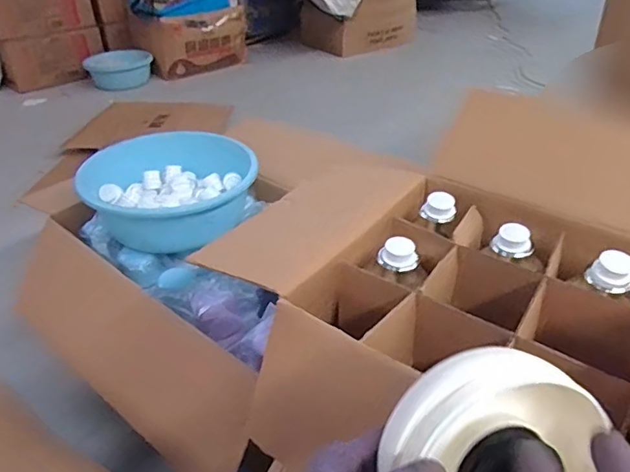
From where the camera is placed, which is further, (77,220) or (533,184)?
(77,220)

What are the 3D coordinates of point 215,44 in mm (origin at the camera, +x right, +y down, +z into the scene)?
(-534, -1022, 2736)

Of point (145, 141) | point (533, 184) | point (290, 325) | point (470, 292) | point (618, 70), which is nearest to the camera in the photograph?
point (290, 325)

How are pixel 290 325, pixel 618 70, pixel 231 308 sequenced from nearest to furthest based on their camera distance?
pixel 290 325 → pixel 231 308 → pixel 618 70

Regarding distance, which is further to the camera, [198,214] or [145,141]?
[145,141]

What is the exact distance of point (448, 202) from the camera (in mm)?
738

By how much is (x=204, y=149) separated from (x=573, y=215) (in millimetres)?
826

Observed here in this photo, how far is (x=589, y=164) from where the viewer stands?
2.457 feet

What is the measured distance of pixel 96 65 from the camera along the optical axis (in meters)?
2.47

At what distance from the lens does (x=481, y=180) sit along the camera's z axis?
77.7 cm

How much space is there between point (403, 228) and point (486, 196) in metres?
0.15

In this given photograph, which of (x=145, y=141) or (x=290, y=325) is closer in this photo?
(x=290, y=325)

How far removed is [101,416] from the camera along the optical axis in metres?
1.09

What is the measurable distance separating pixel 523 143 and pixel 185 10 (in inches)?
85.62

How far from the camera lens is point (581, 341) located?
0.63 metres

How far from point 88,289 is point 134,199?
21.0 centimetres

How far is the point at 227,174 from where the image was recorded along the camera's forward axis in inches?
45.80

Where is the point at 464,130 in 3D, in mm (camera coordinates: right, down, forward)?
(230, -161, 786)

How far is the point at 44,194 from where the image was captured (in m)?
1.72

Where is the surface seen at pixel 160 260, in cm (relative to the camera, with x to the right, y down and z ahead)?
(-31.9, 5.0, 106.0)

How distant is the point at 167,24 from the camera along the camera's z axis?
2.49 meters

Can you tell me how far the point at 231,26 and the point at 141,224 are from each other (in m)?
2.02

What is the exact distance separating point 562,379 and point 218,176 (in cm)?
96.9
